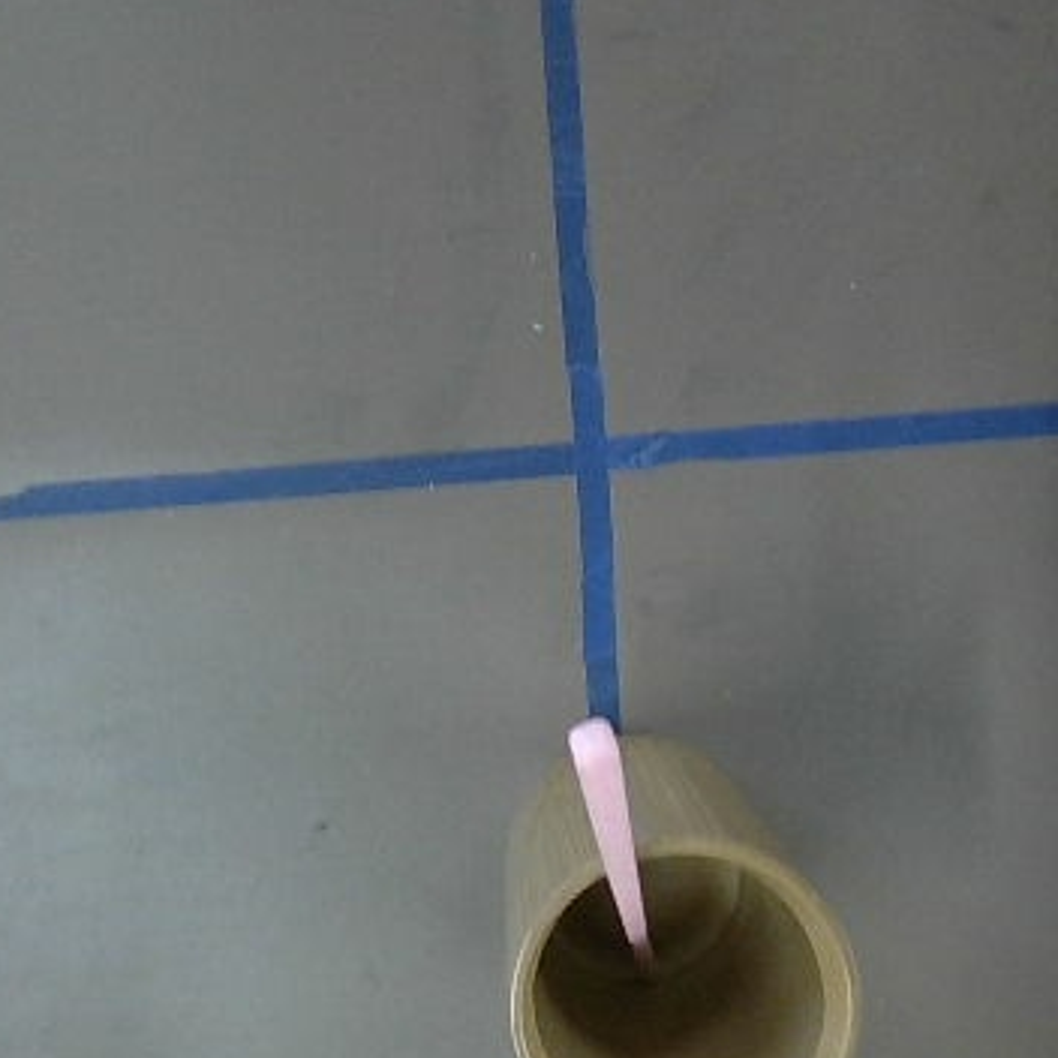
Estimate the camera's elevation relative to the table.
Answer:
43.4cm
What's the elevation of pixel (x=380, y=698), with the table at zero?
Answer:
0.0cm
